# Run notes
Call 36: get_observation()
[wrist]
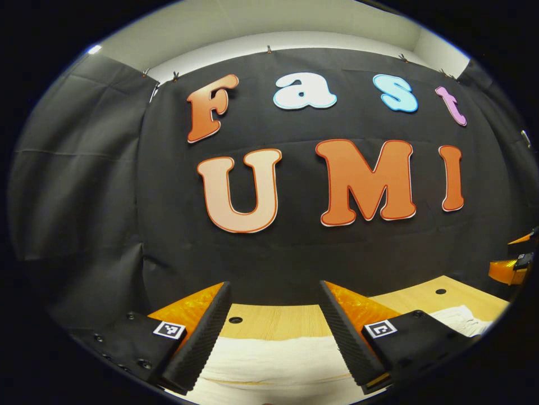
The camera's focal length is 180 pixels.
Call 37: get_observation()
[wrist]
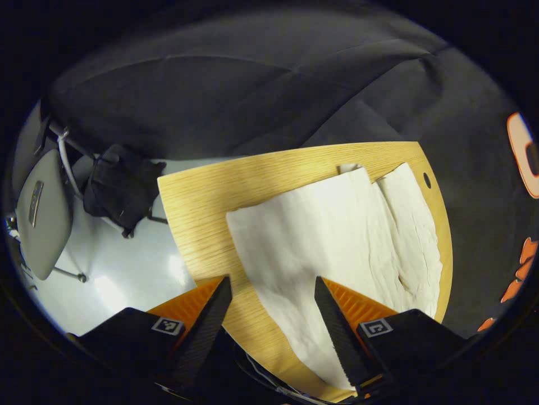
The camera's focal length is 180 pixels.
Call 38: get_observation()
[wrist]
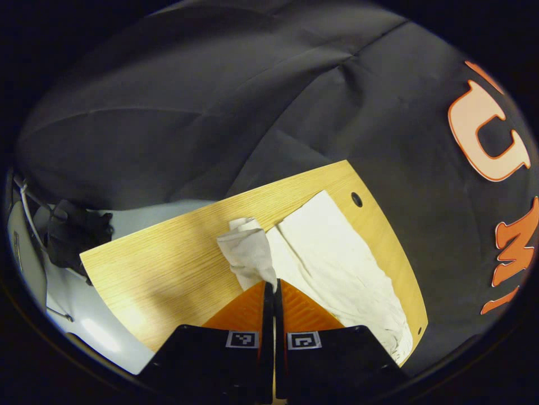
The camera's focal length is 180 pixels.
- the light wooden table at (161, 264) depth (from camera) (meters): 0.185
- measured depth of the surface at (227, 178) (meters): 0.833
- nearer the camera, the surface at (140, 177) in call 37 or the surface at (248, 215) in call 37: surface at (248, 215) in call 37
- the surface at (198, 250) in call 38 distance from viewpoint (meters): 0.223
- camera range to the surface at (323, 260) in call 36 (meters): 0.647
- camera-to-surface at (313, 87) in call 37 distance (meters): 0.444
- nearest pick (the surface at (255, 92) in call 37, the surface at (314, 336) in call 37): surface at (314, 336) in call 37
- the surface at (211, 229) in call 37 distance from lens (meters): 0.155
